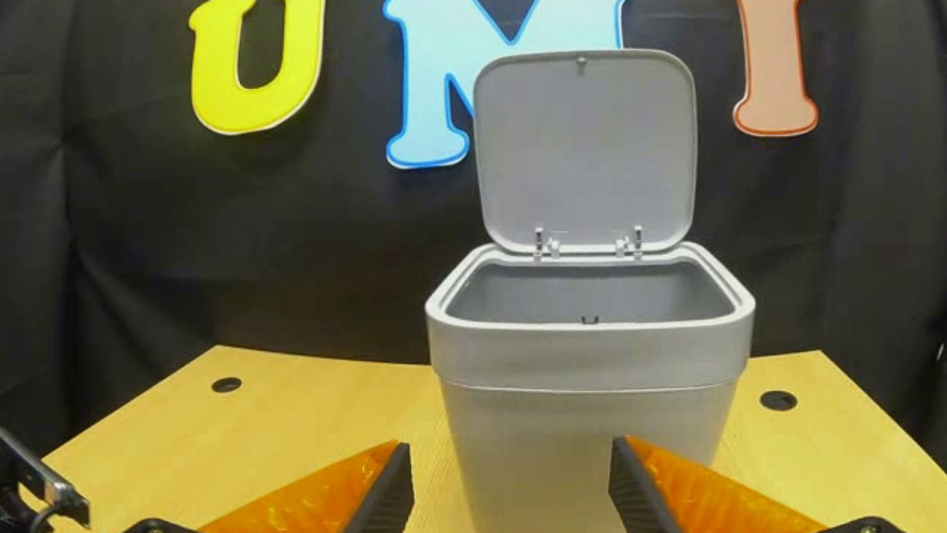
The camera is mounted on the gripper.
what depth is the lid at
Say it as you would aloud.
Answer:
Thirty-eight centimetres
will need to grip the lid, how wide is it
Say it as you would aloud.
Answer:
Nineteen centimetres
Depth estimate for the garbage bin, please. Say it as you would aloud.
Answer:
Twenty-six centimetres
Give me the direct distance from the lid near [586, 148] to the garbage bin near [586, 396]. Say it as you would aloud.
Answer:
Twenty-three centimetres
